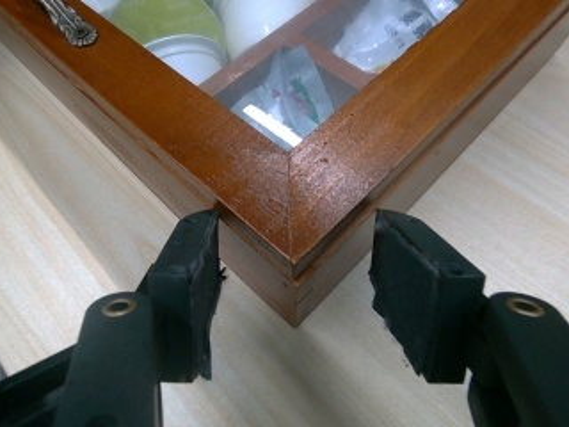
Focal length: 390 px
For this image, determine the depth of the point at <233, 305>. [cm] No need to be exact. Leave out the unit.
14
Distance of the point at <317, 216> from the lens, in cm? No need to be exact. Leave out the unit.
8
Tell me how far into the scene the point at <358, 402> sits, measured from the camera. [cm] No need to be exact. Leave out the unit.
13
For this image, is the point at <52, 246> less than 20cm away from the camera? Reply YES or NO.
YES.
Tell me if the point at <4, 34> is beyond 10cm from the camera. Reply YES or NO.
YES.
